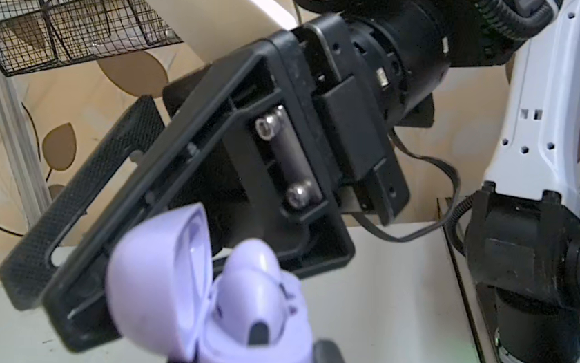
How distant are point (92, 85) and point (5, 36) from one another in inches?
6.39

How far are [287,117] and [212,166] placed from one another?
0.032m

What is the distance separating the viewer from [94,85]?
0.786 m

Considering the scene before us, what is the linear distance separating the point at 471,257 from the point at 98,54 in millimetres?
547

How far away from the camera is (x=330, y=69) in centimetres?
13.8

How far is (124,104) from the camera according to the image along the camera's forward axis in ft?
2.592

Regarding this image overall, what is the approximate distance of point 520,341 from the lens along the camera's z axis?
0.422 meters

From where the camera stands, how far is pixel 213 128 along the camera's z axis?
13.1 cm

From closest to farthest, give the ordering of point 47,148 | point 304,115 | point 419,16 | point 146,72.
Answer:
point 304,115 → point 419,16 → point 146,72 → point 47,148

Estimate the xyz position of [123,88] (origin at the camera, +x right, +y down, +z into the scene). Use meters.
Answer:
(-0.293, -0.154, 0.779)

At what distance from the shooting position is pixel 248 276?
8.5 centimetres

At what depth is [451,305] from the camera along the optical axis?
21.33 inches

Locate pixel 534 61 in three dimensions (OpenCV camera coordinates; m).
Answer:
(0.202, -0.096, 0.391)

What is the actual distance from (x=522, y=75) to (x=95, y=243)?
0.387 meters

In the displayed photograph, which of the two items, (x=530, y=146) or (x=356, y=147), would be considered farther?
(x=530, y=146)

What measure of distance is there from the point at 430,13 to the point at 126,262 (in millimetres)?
175

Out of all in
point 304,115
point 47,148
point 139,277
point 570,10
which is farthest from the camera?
point 47,148

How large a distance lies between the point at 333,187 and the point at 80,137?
2.624 ft

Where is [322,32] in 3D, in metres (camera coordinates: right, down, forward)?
(0.010, -0.042, 0.134)

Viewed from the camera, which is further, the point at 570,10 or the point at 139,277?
the point at 570,10

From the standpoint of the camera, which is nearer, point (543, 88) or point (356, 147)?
point (356, 147)

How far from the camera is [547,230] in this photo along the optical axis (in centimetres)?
36.8

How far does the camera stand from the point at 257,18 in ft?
0.493
